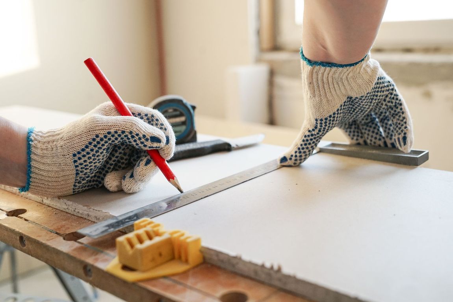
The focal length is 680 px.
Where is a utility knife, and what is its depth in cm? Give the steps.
Location: (214, 147)
Edge pixels: (168, 160), (263, 138)
Size in the image = √((263 − 168)² + (160 − 138)²) = 98 px
True size ≈ 12.9 cm
Depth = focal length × true size / size in the image = 680 × 12.9 / 98 = 89.5 cm
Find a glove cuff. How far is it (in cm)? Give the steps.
Location: (336, 81)
Edge pixels: (304, 88), (379, 72)
Size in the image = √((379 − 304)² + (88 − 72)²) = 77 px
True size ≈ 8.8 cm
Depth = focal length × true size / size in the image = 680 × 8.8 / 77 = 77.7 cm
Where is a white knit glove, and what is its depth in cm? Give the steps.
Location: (99, 152)
Edge pixels: (28, 170), (173, 133)
Size in the image = √((173 − 28)² + (170 − 133)²) = 150 px
True size ≈ 15.8 cm
Depth = focal length × true size / size in the image = 680 × 15.8 / 150 = 71.6 cm
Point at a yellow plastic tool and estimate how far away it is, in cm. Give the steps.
Location: (154, 252)
Edge pixels: (110, 262), (201, 246)
Size in the image = √((201 − 110)² + (262 − 246)²) = 92 px
True size ≈ 8.0 cm
Depth = focal length × true size / size in the image = 680 × 8.0 / 92 = 59.1 cm
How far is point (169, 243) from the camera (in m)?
0.596
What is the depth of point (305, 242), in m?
0.601
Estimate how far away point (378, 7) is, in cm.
66.9
